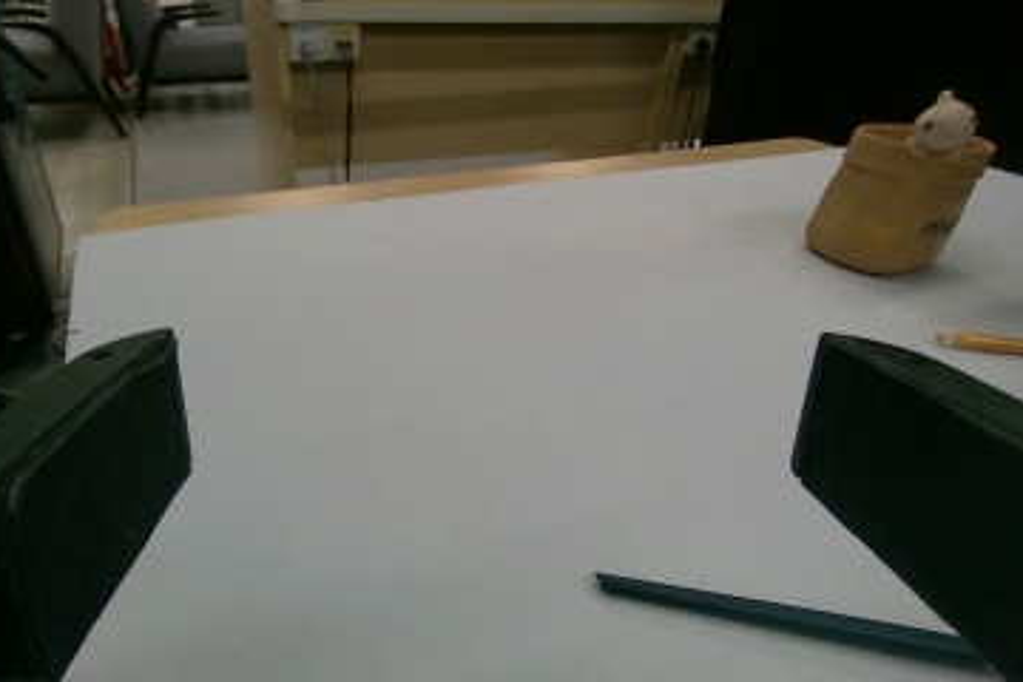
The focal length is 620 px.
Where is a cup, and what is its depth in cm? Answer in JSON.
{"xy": [893, 200], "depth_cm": 36.1}
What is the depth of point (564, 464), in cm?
23.1
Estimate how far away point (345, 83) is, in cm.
154.4
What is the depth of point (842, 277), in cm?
37.9
